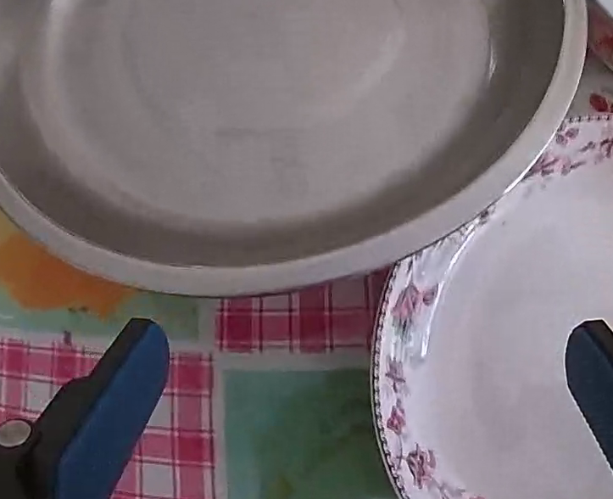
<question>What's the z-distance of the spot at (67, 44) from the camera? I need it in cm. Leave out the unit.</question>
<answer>19.1</answer>
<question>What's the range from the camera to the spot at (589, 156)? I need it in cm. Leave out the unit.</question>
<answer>17.6</answer>
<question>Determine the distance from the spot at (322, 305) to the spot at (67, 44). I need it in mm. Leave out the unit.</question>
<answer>149</answer>
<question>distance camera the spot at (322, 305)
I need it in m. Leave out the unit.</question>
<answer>0.187</answer>
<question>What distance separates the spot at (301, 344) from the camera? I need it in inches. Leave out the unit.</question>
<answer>7.2</answer>
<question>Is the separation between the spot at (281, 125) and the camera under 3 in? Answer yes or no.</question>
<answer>No.</answer>
